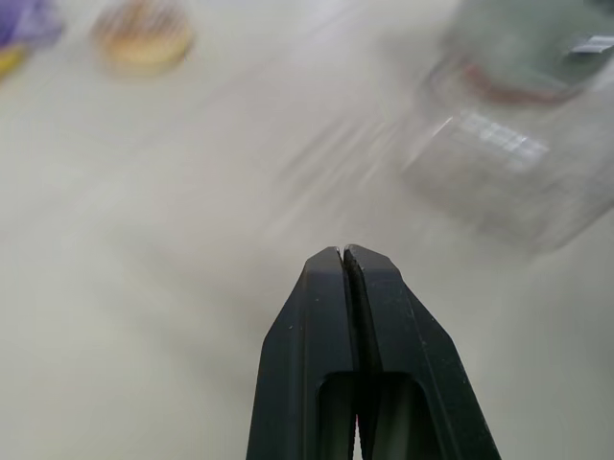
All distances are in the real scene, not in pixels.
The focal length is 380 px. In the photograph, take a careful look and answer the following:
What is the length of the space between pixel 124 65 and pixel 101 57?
0.024 meters

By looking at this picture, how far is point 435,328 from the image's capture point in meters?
0.065

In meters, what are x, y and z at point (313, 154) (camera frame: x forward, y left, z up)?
(0.298, -0.004, 0.060)

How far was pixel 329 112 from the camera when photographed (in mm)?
335

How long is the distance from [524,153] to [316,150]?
0.199m

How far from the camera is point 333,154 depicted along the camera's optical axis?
0.988 feet

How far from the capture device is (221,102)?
0.321 m

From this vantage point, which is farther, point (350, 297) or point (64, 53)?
point (64, 53)

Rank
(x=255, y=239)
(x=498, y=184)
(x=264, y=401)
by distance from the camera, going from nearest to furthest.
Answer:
(x=264, y=401) → (x=255, y=239) → (x=498, y=184)

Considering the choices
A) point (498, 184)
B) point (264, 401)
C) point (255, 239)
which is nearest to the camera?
point (264, 401)

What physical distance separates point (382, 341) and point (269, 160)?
24.0cm

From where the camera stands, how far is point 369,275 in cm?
7.3

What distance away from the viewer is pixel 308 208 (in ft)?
0.866

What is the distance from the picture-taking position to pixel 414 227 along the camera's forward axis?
0.268m

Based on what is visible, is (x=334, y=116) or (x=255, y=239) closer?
(x=255, y=239)

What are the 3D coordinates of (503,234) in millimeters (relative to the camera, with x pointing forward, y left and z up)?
(277, -144, -3)

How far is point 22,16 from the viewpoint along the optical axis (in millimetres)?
314

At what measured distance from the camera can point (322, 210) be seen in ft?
0.870

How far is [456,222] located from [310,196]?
10.9 cm

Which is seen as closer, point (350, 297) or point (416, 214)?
point (350, 297)

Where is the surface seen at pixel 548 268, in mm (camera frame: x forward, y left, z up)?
(264, -169, -27)

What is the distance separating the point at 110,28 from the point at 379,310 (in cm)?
36.9

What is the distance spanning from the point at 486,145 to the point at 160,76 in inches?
11.83
